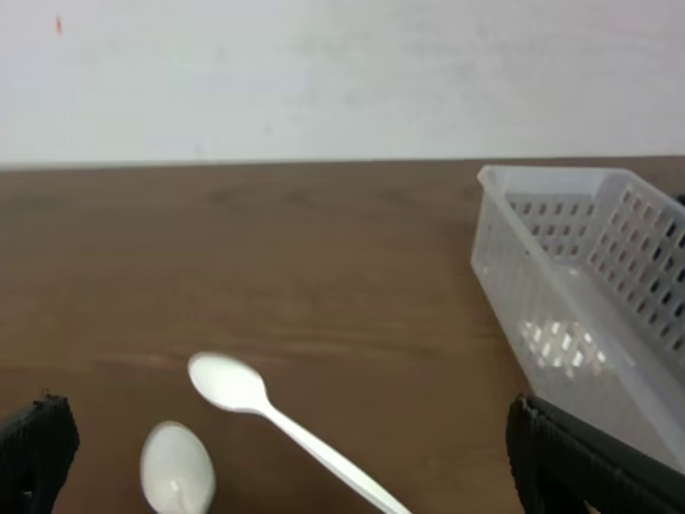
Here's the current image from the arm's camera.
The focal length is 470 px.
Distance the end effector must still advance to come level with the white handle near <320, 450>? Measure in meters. 0.119 meters
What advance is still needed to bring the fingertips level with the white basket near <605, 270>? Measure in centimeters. 27.6 centimeters
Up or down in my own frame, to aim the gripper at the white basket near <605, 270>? down
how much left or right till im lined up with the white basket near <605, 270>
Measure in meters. 0.273 meters right
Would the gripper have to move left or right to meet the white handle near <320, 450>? right
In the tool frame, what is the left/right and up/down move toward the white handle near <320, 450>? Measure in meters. 0.021 meters right / 0.144 meters down
